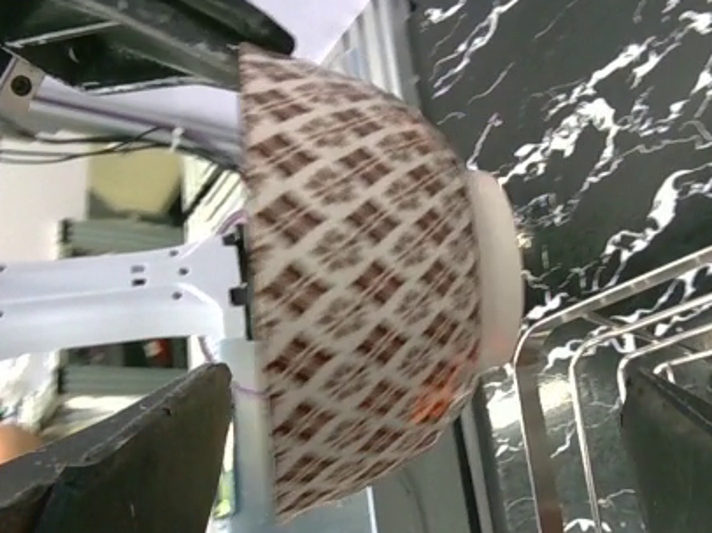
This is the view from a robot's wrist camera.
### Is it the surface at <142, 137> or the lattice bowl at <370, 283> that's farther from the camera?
surface at <142, 137>

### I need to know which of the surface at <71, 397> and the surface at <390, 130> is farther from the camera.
surface at <71, 397>

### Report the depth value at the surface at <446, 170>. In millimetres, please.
145

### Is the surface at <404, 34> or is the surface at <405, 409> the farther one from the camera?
surface at <404, 34>

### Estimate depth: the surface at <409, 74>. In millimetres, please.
637

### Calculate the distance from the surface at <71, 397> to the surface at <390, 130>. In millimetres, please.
2216

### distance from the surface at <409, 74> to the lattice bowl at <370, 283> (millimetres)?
544

